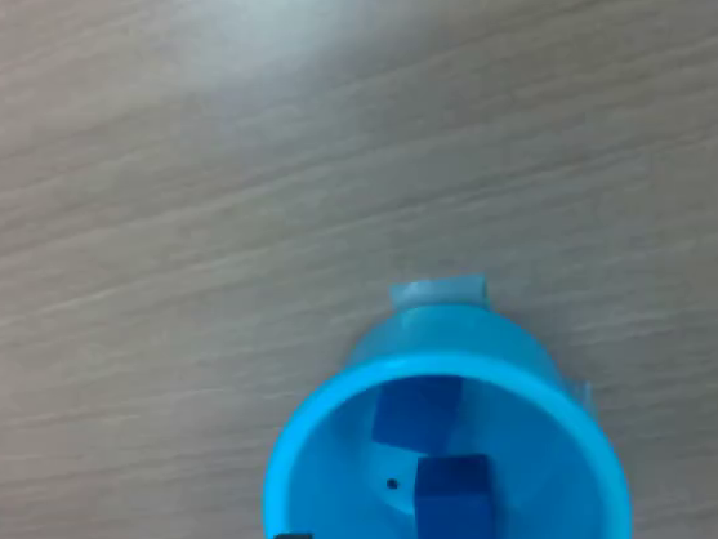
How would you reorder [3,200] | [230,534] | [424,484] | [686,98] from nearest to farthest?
[686,98] < [424,484] < [3,200] < [230,534]

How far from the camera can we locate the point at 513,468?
0.282 meters

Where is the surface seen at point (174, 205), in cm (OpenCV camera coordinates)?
(-6.5, -2.2, 28.0)

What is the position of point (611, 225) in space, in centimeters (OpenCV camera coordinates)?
(8.4, -1.5, 26.0)

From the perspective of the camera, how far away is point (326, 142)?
0.266 m

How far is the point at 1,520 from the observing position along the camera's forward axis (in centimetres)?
32.6

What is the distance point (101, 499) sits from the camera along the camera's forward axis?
31.7 centimetres

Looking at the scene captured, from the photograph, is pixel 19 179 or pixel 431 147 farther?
pixel 19 179

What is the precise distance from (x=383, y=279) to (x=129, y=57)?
0.113 meters

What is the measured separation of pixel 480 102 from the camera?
0.256m

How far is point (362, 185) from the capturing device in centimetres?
26.8

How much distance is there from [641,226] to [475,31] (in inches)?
3.28

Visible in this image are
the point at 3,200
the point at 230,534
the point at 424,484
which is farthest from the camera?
the point at 230,534

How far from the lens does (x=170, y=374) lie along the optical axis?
0.977 feet

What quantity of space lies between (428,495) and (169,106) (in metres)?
0.157

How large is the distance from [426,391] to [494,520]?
5.2 cm

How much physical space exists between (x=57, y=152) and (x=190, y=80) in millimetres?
55

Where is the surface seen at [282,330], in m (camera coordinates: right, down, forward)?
(-0.028, 0.022, 0.287)

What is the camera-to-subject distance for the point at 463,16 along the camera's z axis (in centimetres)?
25.0

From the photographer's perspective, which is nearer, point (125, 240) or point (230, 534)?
point (125, 240)

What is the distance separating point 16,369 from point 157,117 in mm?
115

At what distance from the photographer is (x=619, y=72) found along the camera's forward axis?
0.247 meters

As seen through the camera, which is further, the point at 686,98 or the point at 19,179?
the point at 19,179
